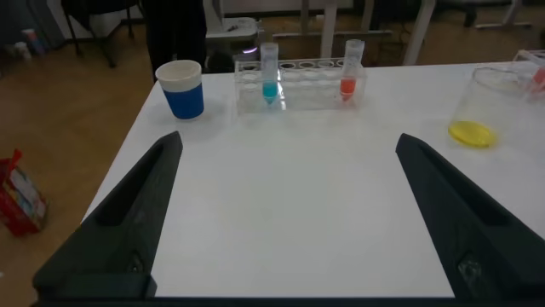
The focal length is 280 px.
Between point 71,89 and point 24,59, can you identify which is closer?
point 71,89

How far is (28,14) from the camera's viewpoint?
239.1 centimetres

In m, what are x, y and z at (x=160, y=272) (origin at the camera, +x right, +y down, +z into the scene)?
(-0.123, 0.136, 0.312)

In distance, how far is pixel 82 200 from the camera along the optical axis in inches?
50.70

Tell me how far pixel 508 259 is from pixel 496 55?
9.898ft

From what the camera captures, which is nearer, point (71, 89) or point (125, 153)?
point (125, 153)

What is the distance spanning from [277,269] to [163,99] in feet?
1.392

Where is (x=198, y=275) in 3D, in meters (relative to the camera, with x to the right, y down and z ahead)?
(-0.078, 0.138, 0.308)

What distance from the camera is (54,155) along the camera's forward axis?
1530 millimetres

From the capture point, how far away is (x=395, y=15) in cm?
294.6

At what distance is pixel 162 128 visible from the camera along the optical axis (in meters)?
0.503

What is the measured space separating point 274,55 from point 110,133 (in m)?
1.540

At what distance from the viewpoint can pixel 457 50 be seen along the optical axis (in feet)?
7.850

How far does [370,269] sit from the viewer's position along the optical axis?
0.308 metres

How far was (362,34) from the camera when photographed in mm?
2698

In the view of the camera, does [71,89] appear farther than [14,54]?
No

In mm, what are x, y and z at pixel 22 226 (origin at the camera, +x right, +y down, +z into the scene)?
(-989, 296, 1098)

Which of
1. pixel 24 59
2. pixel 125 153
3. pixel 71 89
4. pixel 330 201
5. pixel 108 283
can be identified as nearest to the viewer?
pixel 108 283

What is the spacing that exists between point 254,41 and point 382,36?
1.379m

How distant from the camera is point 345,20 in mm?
3048

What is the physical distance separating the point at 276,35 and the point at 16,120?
2185 mm

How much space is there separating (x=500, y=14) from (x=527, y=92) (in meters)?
3.786

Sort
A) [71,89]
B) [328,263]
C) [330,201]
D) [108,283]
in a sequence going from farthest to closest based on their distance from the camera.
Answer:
[71,89] > [330,201] > [328,263] > [108,283]
